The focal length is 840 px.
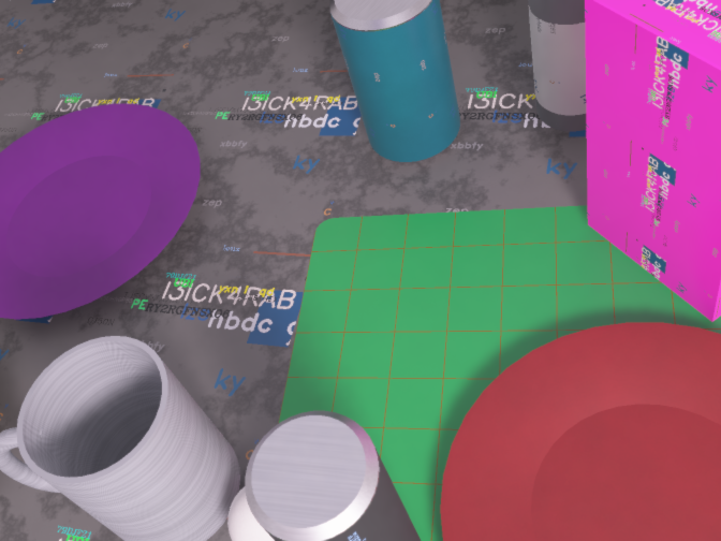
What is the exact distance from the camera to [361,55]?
1.671 ft

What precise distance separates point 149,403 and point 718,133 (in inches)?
12.61

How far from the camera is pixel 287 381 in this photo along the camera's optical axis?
1.640ft

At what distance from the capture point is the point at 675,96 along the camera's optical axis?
37.5cm

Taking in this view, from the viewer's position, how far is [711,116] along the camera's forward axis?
362 millimetres

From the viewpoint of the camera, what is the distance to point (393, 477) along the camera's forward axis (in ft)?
1.476

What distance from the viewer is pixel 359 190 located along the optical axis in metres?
0.579

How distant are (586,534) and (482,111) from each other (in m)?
0.307

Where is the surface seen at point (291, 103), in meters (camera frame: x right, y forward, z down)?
(-0.054, 0.649, -0.130)

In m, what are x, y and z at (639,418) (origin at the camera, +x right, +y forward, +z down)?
(0.144, 0.435, 0.076)

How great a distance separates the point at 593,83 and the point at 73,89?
48.2 centimetres

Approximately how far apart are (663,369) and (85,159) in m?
0.458

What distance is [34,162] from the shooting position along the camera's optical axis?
0.662 metres

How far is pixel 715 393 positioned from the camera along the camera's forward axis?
43.0 centimetres

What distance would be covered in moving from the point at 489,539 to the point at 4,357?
1.142ft

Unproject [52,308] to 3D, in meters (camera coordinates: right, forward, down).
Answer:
(-0.207, 0.555, 0.026)

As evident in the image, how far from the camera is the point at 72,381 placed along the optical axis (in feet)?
1.402
